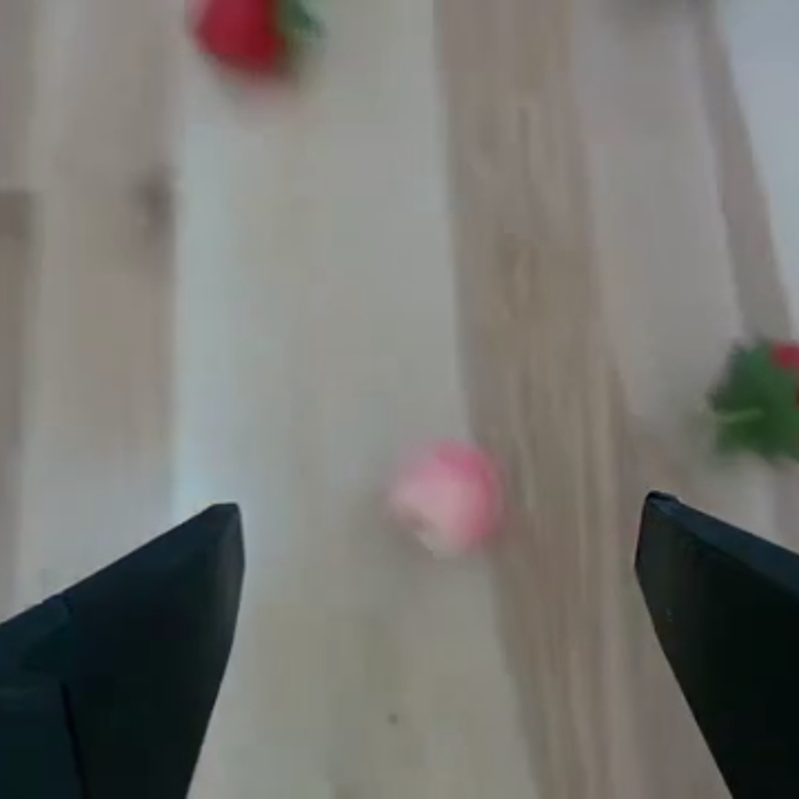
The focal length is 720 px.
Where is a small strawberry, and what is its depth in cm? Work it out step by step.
Position in the image: (777, 400)
Edge pixels: (780, 342), (780, 458)
Apparent span = 458 - 342 = 116 px
Physical span ≈ 3.3 cm
Depth = focal length × physical span / apparent span = 720 × 3.3 / 116 = 20.5 cm
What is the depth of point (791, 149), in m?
0.24
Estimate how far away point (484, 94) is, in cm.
24.0
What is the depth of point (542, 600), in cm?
20.6
